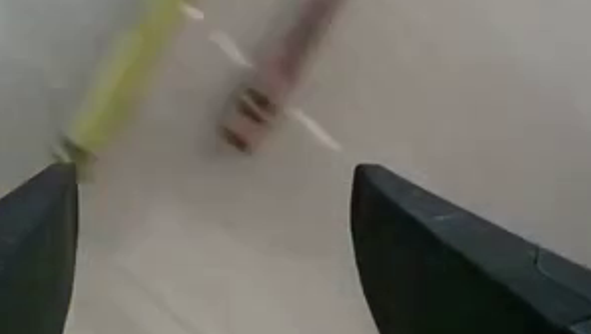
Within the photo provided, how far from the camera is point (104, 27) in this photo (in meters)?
0.142

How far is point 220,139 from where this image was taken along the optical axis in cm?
15.5

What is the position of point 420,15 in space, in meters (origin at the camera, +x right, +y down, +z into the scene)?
(0.030, -0.038, 0.167)

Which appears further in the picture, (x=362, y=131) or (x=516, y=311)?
(x=362, y=131)

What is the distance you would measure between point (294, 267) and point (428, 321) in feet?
0.260

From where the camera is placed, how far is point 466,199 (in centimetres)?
18.0

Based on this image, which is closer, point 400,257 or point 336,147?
point 400,257

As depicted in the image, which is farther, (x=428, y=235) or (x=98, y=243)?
(x=98, y=243)

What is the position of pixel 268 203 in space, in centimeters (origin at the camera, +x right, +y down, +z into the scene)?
(-0.7, 0.9, 16.2)

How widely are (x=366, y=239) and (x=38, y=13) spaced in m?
0.087

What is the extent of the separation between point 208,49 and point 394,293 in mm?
77

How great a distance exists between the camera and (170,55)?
14.7cm

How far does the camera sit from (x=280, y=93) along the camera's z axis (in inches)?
6.20

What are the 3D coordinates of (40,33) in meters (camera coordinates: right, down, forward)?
(-0.057, -0.030, 0.137)

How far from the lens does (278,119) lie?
0.519 ft

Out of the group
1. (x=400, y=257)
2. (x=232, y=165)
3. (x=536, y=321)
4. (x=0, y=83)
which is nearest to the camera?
(x=536, y=321)

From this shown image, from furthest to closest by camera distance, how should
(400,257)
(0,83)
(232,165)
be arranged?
(232,165) > (0,83) > (400,257)

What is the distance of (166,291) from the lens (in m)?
0.157

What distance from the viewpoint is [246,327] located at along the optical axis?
166 mm

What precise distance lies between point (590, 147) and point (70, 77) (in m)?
0.138

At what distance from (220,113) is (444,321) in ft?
0.271

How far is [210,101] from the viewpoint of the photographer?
153 mm

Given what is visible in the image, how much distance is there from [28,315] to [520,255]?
0.058 metres
